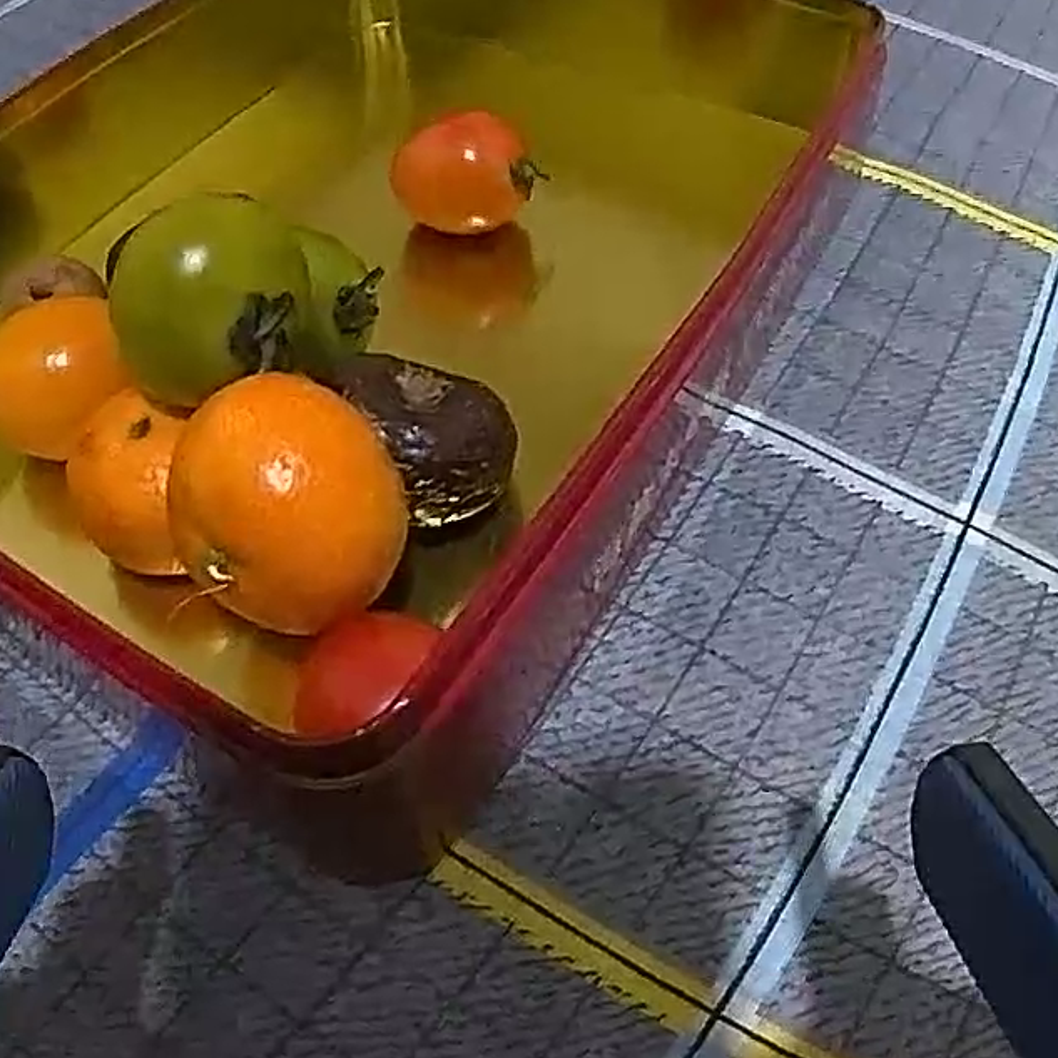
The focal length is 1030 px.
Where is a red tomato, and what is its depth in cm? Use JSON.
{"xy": [465, 174], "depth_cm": 23.8}
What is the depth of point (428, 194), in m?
0.242
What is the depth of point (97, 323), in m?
0.199
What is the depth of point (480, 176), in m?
0.238
